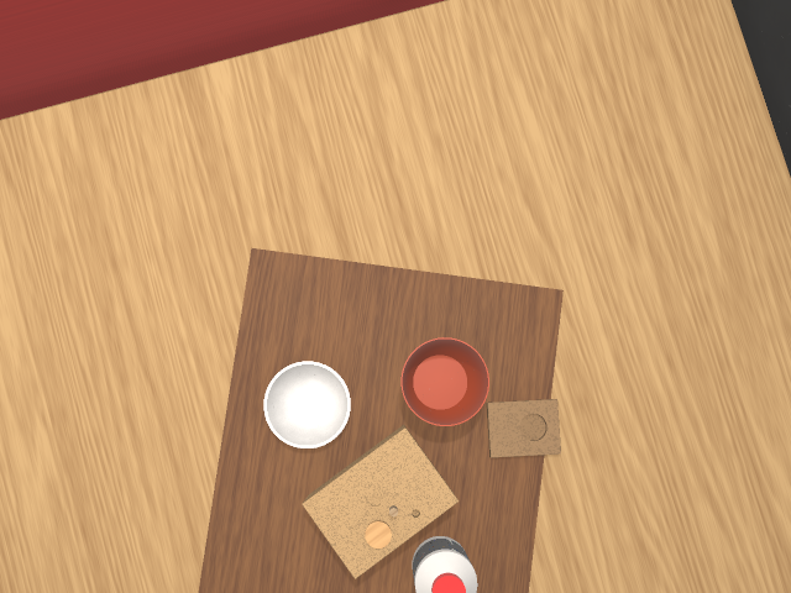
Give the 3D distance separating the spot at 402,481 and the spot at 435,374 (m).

approx. 0.13m

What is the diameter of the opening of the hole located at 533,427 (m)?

approx. 0.03m

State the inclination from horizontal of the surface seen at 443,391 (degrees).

approx. 0 deg

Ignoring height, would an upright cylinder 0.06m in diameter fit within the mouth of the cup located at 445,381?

yes

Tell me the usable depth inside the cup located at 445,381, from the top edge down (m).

approx. 0.08m

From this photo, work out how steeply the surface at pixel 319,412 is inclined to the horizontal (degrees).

approx. 0 deg

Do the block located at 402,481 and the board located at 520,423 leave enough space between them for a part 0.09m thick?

no

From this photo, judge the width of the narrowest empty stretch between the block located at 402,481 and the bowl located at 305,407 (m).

approx. 0.03m

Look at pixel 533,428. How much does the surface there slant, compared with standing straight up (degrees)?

approx. 90 deg

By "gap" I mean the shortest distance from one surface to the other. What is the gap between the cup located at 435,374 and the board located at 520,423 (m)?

approx. 0.02m

